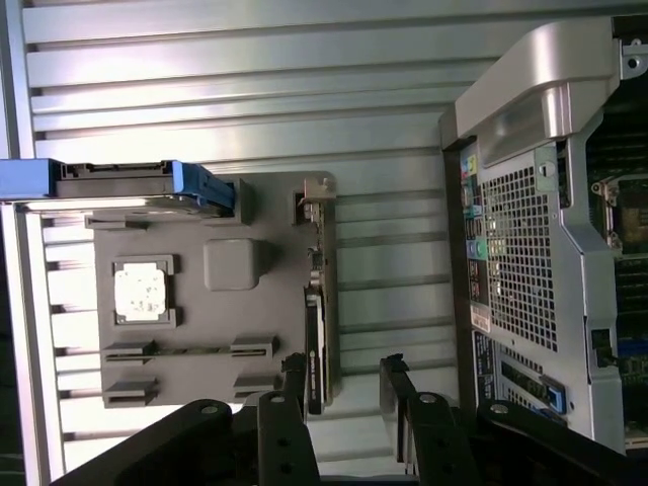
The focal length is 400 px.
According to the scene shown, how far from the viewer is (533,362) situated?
0.863ft

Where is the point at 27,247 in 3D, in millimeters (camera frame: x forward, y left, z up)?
(367, 274, 0)

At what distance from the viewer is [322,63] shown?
0.366 m

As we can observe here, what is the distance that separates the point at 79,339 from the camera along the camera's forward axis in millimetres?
369

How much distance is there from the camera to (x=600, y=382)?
202 mm

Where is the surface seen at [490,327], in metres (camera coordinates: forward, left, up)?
(0.316, -0.133, -0.063)

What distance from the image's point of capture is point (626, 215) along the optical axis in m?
0.350

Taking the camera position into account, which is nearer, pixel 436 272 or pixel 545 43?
pixel 545 43

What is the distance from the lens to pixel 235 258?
0.220 meters

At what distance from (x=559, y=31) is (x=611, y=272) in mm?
125

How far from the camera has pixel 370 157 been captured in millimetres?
367

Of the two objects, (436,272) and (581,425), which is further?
(436,272)

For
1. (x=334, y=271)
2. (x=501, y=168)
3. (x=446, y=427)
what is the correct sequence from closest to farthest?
(x=446, y=427)
(x=501, y=168)
(x=334, y=271)

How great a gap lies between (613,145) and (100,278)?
1.548ft

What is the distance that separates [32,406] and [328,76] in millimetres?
413

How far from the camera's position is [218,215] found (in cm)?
31.3

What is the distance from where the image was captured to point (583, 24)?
19.8 cm

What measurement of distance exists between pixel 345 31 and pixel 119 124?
22.5 cm

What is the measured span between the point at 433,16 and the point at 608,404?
1.111 ft

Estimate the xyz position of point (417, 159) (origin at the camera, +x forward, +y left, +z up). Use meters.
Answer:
(0.367, -0.087, 0.082)

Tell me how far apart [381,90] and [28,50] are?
0.329 m

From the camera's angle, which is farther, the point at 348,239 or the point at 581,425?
the point at 348,239

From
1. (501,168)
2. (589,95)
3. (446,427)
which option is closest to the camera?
(446,427)
